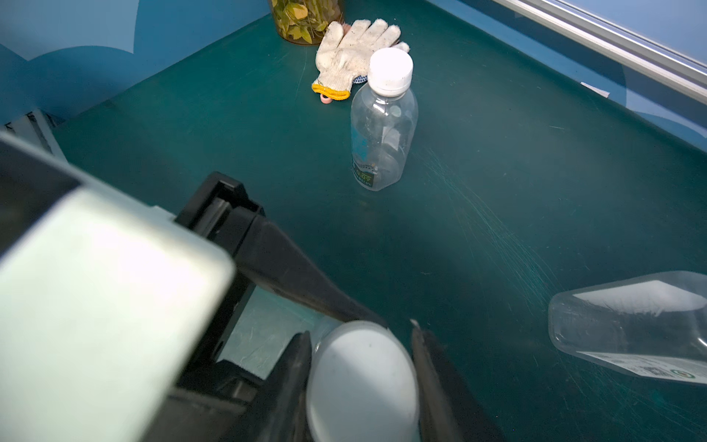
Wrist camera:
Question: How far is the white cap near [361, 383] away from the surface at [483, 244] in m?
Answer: Around 0.295 metres

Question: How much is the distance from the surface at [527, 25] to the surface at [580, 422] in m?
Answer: Around 0.570 metres

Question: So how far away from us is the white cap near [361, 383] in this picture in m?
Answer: Around 0.084 metres

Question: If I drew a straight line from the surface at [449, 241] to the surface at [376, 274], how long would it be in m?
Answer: Around 0.106 metres

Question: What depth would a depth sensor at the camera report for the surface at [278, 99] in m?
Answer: Around 0.426 metres

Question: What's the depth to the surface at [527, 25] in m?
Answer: Around 0.463 metres

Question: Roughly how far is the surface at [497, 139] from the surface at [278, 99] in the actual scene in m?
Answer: Around 0.371 metres

